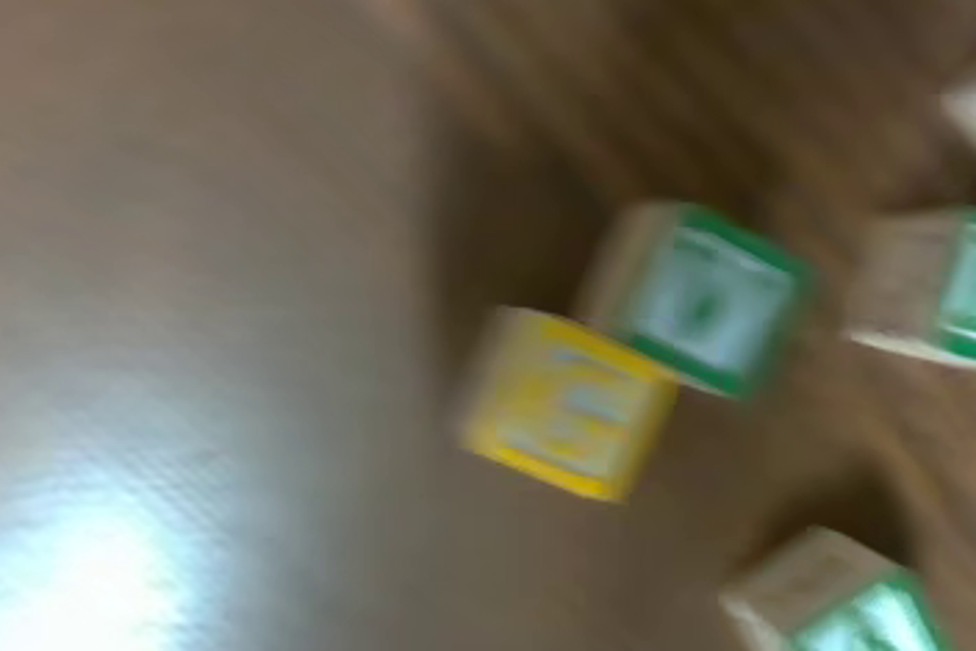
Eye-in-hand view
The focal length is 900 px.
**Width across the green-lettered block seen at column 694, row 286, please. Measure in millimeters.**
Around 41 mm.

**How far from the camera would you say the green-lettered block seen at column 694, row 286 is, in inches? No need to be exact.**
Around 7 in.

